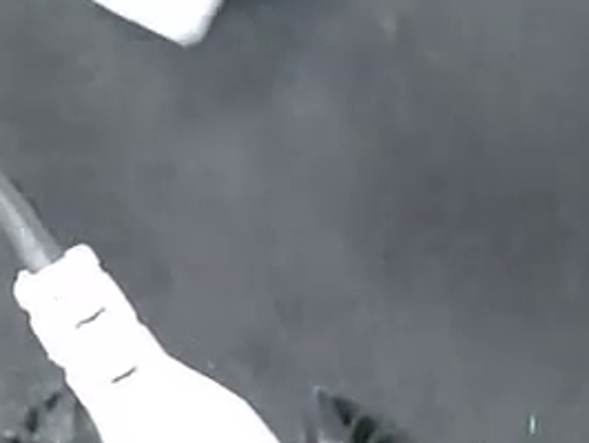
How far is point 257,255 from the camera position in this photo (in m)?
0.184

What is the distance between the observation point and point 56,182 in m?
0.180

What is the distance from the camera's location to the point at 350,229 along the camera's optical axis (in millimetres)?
183

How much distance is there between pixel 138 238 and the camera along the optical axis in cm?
18.2

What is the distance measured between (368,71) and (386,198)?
0.023m

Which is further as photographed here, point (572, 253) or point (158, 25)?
point (572, 253)

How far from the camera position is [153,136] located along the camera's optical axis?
0.180 metres

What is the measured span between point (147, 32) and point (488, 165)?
0.213 feet

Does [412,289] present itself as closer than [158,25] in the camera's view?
No

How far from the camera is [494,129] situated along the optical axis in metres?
0.182

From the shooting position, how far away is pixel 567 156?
0.183 metres

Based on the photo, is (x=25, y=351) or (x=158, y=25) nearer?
(x=158, y=25)

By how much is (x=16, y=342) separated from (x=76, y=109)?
0.044m

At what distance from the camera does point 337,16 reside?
7.02 inches

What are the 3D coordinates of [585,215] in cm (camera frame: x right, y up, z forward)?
(5.3, 0.1, 18.5)

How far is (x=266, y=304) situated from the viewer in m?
0.185

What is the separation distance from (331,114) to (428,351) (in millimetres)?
47

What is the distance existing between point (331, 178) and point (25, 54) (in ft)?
0.190

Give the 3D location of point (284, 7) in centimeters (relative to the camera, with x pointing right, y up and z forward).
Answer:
(-0.2, 3.7, 17.8)

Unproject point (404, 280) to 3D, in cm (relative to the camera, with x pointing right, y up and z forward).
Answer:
(2.0, -1.1, 18.5)
